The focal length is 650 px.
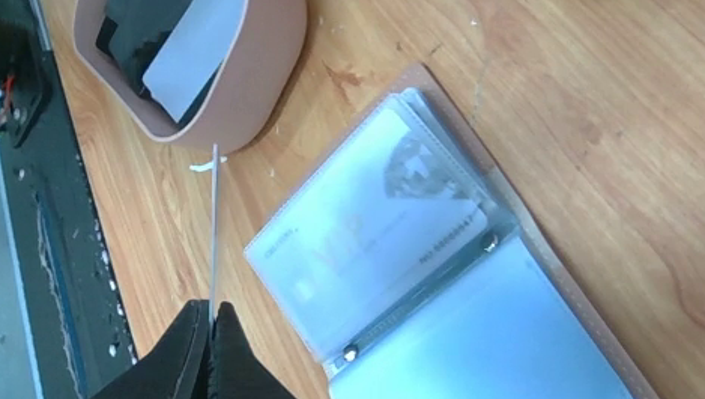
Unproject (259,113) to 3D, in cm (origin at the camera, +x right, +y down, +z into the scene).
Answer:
(-4.5, -4.1, 30.8)

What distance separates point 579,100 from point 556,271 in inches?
2.19

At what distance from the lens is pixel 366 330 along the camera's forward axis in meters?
0.248

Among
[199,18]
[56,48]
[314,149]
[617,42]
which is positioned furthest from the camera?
[56,48]

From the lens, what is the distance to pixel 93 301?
16.29 inches

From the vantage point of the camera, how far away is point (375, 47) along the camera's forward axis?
285mm

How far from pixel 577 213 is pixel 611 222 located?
10mm

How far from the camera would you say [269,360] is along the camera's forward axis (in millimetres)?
294

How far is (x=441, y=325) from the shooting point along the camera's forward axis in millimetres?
228

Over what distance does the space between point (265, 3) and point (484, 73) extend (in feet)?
0.330

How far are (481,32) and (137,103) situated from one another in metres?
0.193

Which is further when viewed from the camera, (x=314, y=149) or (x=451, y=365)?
(x=314, y=149)

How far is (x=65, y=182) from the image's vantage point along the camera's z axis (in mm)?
471

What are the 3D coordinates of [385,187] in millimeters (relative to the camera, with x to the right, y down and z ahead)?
(11, -4, 240)

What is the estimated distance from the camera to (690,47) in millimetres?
205

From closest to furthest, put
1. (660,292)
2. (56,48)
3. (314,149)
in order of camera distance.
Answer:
(660,292)
(314,149)
(56,48)

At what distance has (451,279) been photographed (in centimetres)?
23.0

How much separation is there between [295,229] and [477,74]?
89 millimetres

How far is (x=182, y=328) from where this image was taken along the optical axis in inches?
4.63

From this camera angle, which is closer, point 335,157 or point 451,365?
point 451,365

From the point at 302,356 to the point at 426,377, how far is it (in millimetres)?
72

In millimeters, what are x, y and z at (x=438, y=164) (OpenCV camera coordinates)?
(28, -12, 230)

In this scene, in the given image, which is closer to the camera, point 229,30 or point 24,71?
point 229,30
